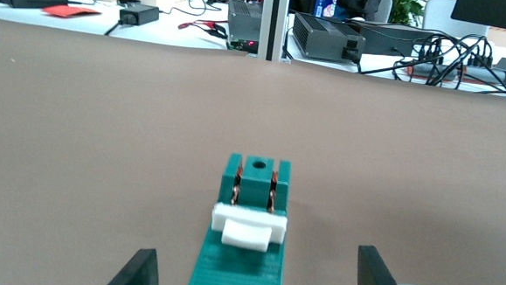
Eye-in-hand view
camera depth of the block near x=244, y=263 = 16 cm
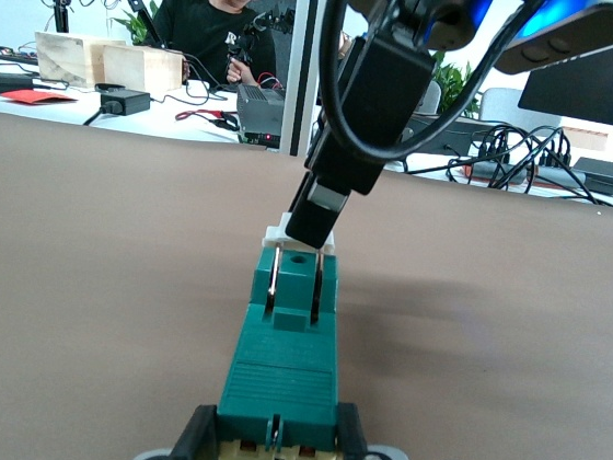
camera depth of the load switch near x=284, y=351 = 17 cm
